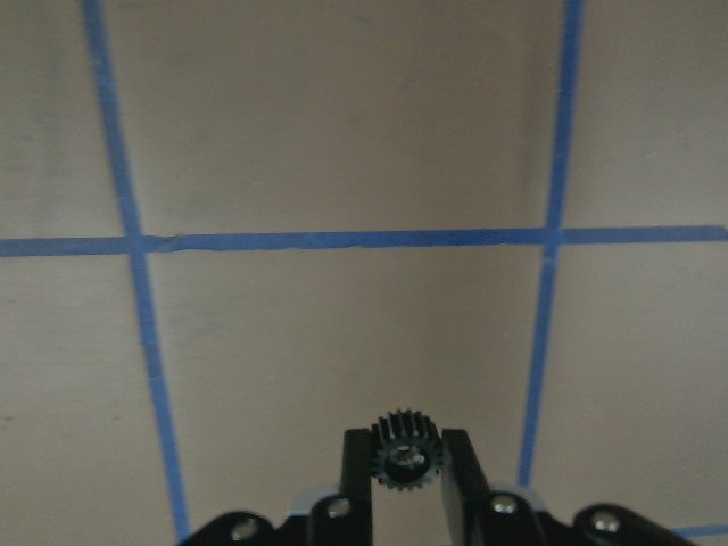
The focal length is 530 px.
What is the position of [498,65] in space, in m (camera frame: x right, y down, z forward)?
(0.069, -0.109, 0.277)

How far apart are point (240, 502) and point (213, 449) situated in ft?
0.150

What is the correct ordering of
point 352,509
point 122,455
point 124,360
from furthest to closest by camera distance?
point 122,455
point 124,360
point 352,509

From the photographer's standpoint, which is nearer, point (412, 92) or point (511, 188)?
point (412, 92)

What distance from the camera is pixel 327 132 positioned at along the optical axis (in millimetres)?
282

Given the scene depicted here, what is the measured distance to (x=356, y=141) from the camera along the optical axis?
0.285 meters

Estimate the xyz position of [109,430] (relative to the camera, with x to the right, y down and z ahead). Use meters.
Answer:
(-0.161, 0.099, 0.332)

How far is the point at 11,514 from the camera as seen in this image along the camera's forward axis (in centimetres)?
34.7

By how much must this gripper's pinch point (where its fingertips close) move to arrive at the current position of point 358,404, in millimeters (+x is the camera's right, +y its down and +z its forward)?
(-17, 27, 180)

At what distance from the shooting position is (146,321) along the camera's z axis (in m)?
0.309

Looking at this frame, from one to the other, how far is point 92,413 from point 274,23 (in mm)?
253

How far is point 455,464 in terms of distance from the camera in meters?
0.136

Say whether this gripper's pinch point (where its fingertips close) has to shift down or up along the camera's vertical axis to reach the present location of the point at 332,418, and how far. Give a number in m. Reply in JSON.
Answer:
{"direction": "down", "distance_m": 0.036}

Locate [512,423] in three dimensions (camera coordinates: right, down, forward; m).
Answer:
(0.098, 0.101, 0.355)

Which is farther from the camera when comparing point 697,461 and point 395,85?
point 697,461

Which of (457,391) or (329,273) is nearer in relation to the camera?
(329,273)

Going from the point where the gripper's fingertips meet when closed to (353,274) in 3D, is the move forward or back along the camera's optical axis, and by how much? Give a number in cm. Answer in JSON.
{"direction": "forward", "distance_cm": 15.0}

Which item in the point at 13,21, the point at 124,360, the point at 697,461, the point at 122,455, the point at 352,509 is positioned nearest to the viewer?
the point at 352,509

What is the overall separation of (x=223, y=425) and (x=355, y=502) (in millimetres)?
242

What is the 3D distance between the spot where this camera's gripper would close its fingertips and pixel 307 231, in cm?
16.7

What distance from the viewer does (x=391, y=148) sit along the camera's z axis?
288mm

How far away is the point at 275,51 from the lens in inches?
10.50

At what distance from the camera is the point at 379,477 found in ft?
0.505

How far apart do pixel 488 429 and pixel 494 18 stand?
0.250m

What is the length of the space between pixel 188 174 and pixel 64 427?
0.594 feet

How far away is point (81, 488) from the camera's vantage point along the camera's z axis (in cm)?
34.4

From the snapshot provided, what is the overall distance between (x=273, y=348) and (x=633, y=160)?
23.6 cm
